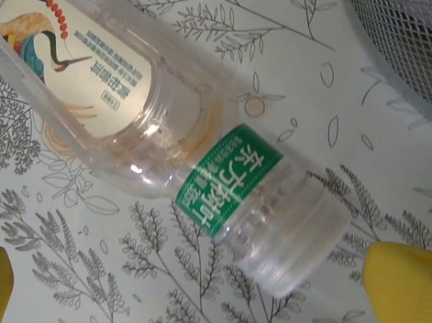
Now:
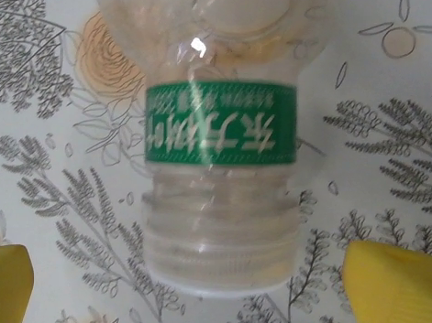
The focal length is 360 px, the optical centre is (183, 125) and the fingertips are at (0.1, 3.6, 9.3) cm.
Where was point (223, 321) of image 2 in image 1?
[156, 316]
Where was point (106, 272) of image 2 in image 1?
[71, 289]
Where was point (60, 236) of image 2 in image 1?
[35, 265]
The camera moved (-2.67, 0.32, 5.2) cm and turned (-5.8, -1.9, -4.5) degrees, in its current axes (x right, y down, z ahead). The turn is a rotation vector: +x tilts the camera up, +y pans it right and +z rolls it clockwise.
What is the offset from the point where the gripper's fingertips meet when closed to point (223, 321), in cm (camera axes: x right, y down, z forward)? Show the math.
Match in image 1: (156, 316)
Lens distortion: small
With the camera's turn undone = (156, 316) rotated by (5.8, 1.9, 4.5) degrees = (156, 269)
Disparity in x = 156 - 223 = -67 px
Pixels from centre = 156 - 183 = -27 px
Depth = (focal length * move right - pixels from centre * move ahead) / disparity = (360 * (-2.67) - (-27) * 5.2) / (-67) = (-961.2 - (-140.4)) / (-67) = -820.8 / (-67) = 12.3 cm
Right of the camera = (x - centre x) * depth / focal length = (223 - 183) * 12.3 / 360 = 1.4 cm
Down from the camera = (y - centre y) * depth / focal length = (321 - 125) * 12.3 / 360 = 6.7 cm
Offset = (right, down, depth) - fingertips = (1.4, 6.7, 12.3) - (0.1, 3.6, 9.3) = (1.3, 3.1, 3.0) cm
Between the fingers? no
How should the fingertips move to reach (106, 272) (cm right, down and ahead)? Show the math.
Match in image 1: (71, 289)
Lens distortion: small
With the camera's turn undone = (71, 289) rotated by (5.8, 1.9, 4.5) degrees = (77, 237)
Disparity in y = 237 - 272 = -35 px
Pixels from centre = 237 - 125 = 112 px
Depth = (focal length * move down - pixels from centre * move ahead) / disparity = (360 * 0.32 - 112 * 5.2) / (-35) = (115.2 - 582.4) / (-35) = -467.2 / (-35) = 13.3 cm
Right of the camera = (x - centre x) * depth / focal length = (106 - 183) * 13.3 / 360 = -2.8 cm
Down from the camera = (y - centre y) * depth / focal length = (272 - 125) * 13.3 / 360 = 5.4 cm
Offset = (right, down, depth) - fingertips = (-2.8, 5.4, 13.3) - (0.1, 3.6, 9.3) = (-2.9, 1.8, 4.0) cm
Between the fingers? no
